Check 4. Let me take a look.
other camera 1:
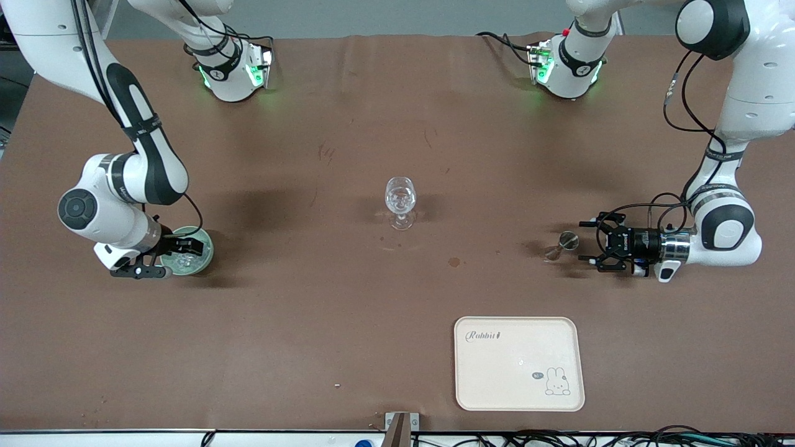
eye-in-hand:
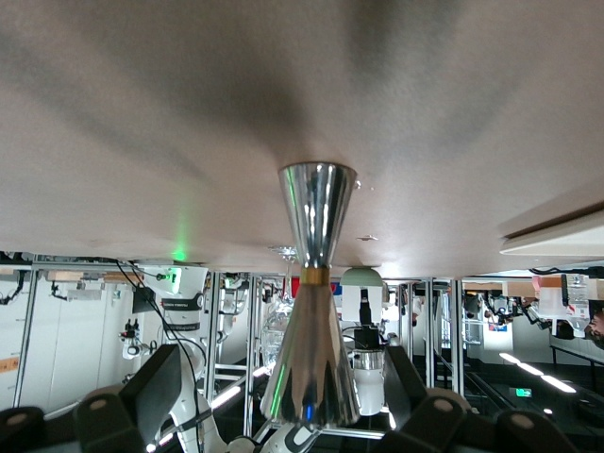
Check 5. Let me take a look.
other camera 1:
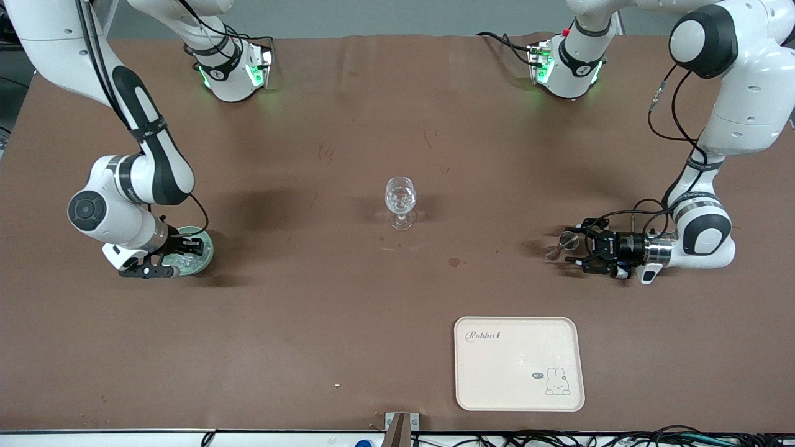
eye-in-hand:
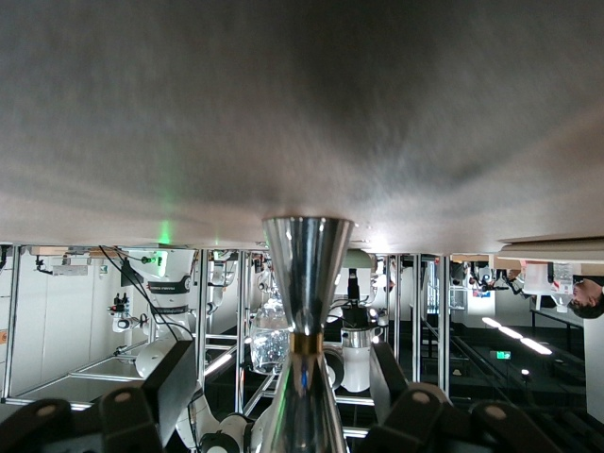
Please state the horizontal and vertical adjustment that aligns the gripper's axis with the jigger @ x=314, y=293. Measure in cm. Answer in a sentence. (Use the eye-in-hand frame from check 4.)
For the TCP to aim directly at the jigger @ x=314, y=293, the required in-plane correction is 1.5 centimeters right and 3.1 centimeters up.

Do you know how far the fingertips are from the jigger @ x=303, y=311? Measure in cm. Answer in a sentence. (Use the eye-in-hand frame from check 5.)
Measured at the fingertips, my distance to the jigger @ x=303, y=311 is 3.2 centimeters.

